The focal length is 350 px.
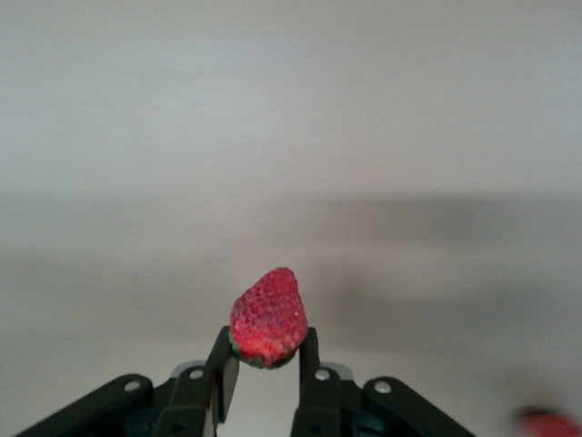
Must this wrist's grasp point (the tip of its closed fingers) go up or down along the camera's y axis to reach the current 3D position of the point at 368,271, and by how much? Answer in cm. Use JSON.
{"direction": "up", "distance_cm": 2.6}

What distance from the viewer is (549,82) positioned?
0.197 meters

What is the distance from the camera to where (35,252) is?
0.852ft

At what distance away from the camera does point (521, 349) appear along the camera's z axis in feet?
0.743

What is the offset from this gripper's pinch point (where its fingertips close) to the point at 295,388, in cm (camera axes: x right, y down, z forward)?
(1.2, 6.2, 8.9)

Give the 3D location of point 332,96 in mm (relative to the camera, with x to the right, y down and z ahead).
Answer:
(24, -74, 213)

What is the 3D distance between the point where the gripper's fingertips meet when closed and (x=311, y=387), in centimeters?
5.7

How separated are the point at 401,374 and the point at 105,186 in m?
0.242

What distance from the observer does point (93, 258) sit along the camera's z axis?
25.4 centimetres

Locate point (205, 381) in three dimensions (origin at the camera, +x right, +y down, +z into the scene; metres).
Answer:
(-0.028, 0.052, 0.112)

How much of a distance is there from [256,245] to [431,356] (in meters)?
0.139

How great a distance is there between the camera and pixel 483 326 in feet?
0.745

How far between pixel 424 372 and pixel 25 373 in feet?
1.011

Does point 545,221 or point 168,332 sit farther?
point 168,332

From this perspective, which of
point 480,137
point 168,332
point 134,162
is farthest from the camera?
point 168,332

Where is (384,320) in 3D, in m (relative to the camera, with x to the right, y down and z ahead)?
(0.061, 0.067, 0.235)

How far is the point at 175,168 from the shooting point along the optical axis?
234 millimetres

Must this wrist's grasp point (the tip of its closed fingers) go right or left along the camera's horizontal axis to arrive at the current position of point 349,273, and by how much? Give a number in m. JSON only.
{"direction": "right", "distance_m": 0.048}

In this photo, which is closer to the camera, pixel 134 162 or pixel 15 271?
pixel 134 162

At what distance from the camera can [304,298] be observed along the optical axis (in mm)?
239

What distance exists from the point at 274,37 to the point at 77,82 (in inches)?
5.29

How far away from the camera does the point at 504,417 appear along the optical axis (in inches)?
9.31

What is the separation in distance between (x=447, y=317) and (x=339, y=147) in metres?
0.131

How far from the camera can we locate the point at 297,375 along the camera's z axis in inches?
9.88

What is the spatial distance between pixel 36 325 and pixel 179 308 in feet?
0.396

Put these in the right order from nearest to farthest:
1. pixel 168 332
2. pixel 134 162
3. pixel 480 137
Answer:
pixel 480 137, pixel 134 162, pixel 168 332

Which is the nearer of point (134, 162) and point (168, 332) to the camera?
point (134, 162)
